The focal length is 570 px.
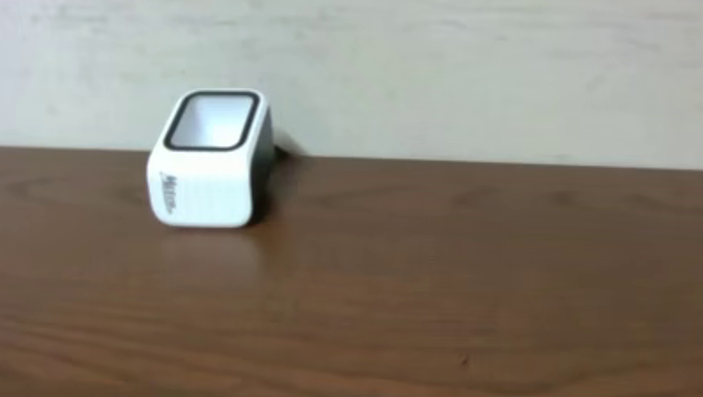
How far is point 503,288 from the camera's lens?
0.40 m

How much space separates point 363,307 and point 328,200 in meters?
0.17

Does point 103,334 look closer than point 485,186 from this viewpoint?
Yes

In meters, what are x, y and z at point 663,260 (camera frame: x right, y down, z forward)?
(0.241, 0.047, 0.417)

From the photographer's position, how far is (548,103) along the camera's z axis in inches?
21.54

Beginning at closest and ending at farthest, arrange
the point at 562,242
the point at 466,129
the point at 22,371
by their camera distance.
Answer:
the point at 22,371
the point at 562,242
the point at 466,129

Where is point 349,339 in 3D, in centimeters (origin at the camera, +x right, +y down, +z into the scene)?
(0.0, 9.1, 36.3)

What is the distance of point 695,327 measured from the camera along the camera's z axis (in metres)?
0.35

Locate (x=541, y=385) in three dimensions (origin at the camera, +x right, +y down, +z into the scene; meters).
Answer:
(0.110, 0.108, 0.314)

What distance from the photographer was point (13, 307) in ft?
1.38

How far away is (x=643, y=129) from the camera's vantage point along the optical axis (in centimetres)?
53.9

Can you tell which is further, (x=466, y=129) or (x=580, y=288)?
(x=466, y=129)

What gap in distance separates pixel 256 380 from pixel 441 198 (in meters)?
0.26

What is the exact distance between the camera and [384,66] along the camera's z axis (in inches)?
22.25

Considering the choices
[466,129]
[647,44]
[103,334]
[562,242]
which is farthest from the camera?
[466,129]

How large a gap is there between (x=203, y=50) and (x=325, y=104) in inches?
5.14

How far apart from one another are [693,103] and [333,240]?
1.190ft

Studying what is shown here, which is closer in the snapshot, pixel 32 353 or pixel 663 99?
pixel 32 353

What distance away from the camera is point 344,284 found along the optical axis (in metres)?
0.42

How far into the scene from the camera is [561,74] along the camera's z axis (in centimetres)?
53.3

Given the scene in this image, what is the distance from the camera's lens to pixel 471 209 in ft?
1.67

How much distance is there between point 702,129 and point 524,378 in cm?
36.0

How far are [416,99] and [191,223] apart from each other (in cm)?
24.5
